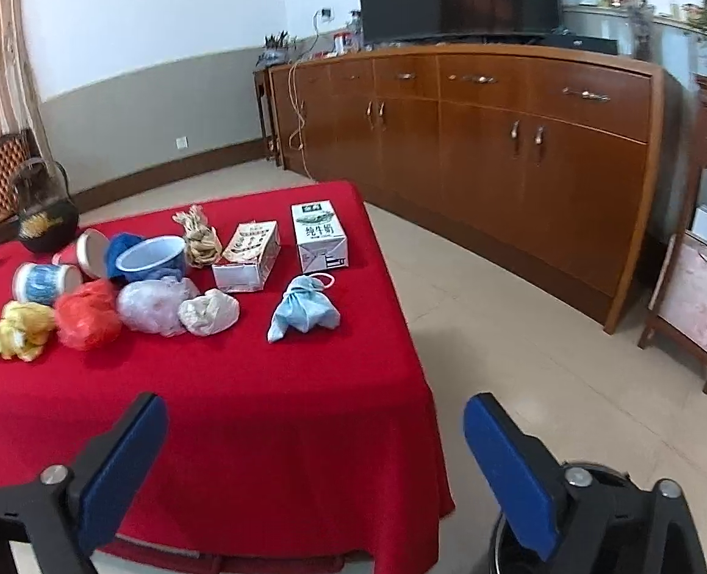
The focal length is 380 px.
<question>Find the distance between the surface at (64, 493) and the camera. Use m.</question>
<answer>0.05 m</answer>
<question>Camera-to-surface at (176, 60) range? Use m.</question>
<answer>2.20 m</answer>
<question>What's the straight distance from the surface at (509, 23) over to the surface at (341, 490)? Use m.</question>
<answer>1.54 m</answer>
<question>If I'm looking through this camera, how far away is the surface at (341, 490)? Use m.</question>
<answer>0.32 m</answer>
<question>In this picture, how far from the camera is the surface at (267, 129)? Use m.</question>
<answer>2.71 m</answer>
